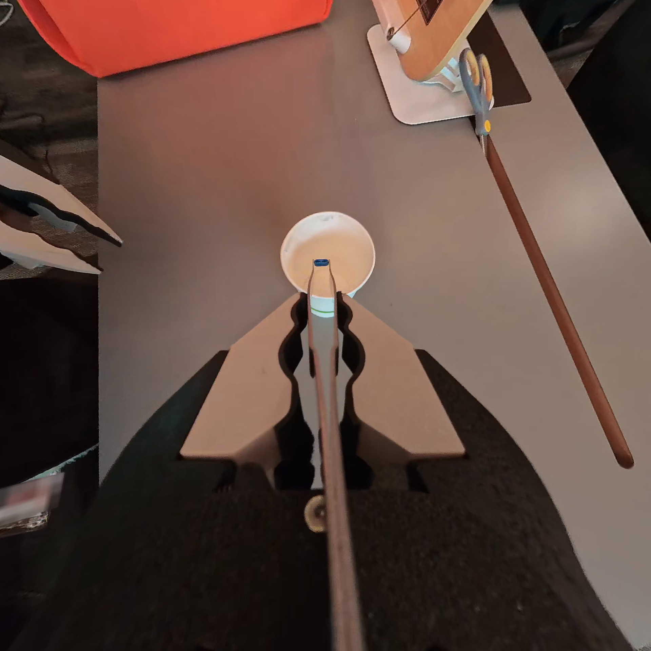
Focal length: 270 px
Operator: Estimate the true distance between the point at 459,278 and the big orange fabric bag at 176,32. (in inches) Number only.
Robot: 22.3
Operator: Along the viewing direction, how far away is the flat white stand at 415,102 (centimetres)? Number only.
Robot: 44.1
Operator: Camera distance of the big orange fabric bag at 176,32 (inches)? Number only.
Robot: 16.6
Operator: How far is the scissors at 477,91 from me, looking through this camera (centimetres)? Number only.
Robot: 40.3
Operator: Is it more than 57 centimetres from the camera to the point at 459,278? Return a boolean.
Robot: false
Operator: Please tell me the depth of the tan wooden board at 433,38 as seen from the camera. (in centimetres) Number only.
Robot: 29.9
